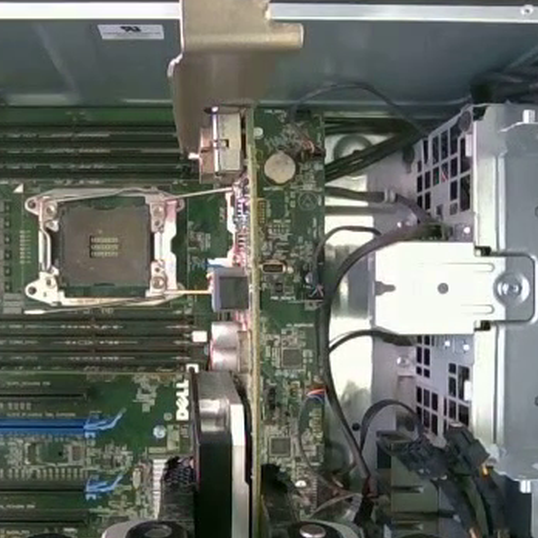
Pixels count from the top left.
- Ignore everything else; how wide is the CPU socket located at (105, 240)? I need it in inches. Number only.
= 3.3
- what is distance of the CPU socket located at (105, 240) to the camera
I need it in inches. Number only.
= 15.5
